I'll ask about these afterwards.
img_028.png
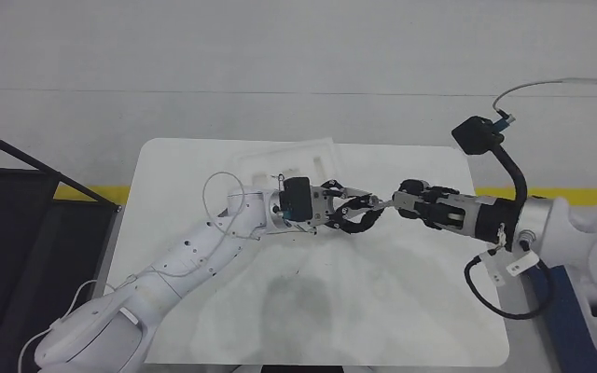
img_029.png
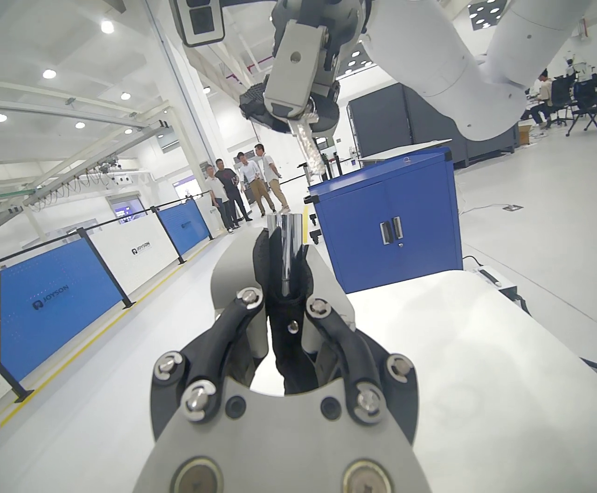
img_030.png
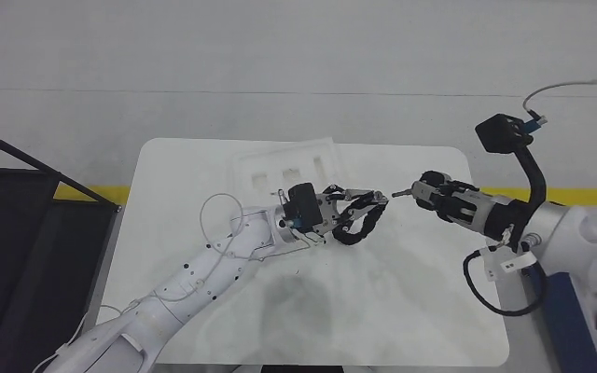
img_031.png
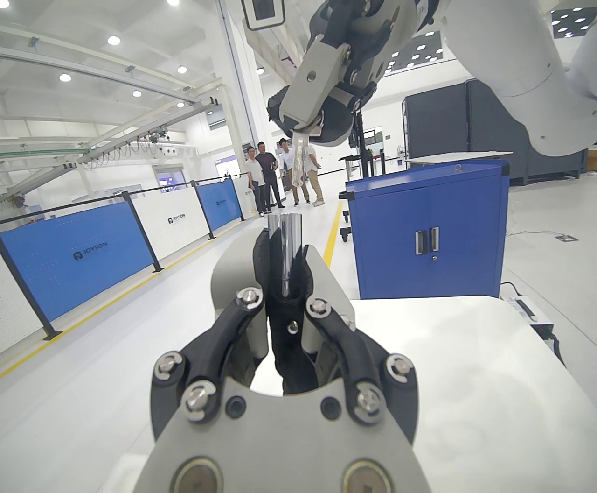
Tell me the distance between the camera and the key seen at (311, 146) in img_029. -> 0.11 m
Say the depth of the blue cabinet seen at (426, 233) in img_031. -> 0.97 m
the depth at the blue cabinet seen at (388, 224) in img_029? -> 1.05 m
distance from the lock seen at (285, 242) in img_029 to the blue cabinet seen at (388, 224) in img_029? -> 1.06 m
